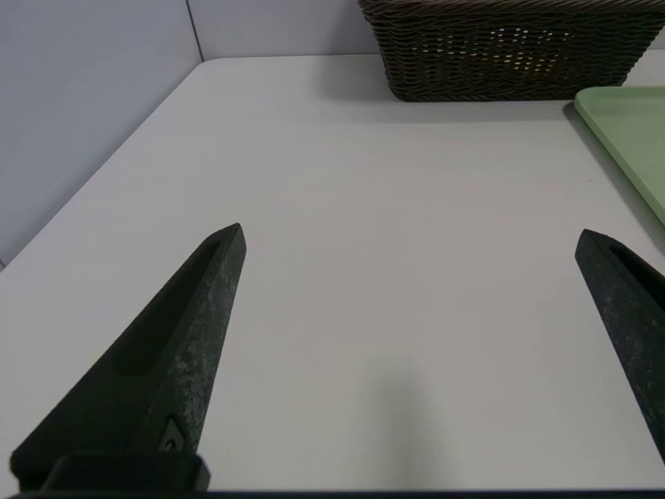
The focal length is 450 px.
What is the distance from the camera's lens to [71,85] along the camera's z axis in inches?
14.81

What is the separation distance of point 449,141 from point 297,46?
1.006ft

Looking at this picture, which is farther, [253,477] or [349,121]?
[349,121]

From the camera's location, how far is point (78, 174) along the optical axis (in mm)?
386

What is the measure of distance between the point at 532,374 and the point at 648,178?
21.1 centimetres

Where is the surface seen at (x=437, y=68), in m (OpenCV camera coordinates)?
(0.101, -0.173, 0.418)

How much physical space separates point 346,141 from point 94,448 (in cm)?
36.2

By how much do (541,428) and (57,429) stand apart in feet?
0.595

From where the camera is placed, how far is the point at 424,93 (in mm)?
444

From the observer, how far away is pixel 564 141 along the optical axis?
0.371 meters

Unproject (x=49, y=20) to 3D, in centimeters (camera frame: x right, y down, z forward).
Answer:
(-21.0, -17.1, 35.3)

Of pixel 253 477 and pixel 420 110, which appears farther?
pixel 420 110

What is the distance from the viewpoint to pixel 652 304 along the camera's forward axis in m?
0.085

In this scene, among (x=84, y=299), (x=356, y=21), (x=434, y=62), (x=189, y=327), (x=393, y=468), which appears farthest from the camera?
(x=356, y=21)

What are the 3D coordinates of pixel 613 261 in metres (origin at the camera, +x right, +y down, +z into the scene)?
(0.067, 0.003, 0.099)

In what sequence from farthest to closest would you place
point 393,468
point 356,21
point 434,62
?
1. point 356,21
2. point 434,62
3. point 393,468

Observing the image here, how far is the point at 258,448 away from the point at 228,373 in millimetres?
44

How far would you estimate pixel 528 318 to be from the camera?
0.750 feet

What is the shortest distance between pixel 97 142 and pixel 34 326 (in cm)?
20.4

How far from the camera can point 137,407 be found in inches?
2.73

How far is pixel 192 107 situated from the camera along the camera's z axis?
491 mm

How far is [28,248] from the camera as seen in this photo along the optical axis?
32.0 centimetres

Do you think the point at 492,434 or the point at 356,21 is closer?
the point at 492,434
